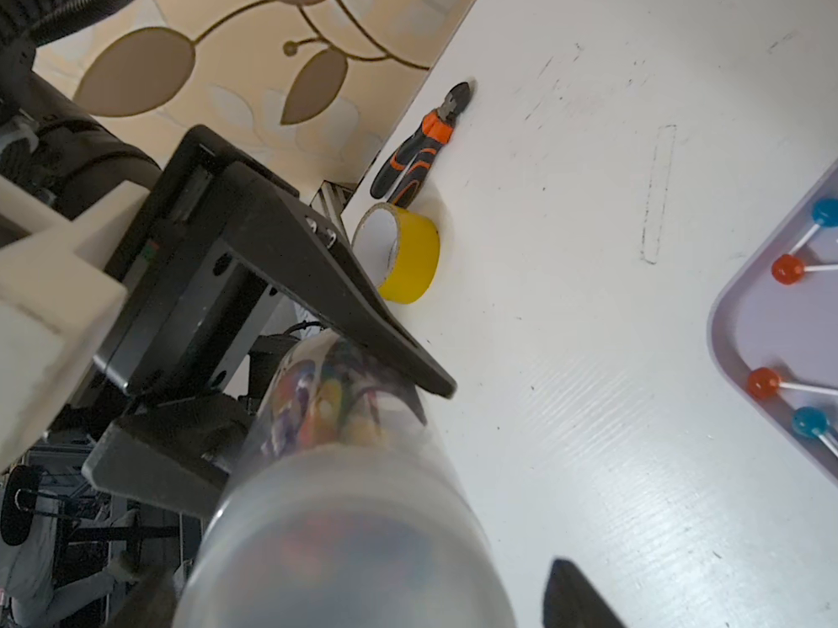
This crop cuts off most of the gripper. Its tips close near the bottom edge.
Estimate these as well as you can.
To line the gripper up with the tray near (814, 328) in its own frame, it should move 23.2 centimeters right and 6.1 centimeters down.
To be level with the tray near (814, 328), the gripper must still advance 18.3 centimeters.
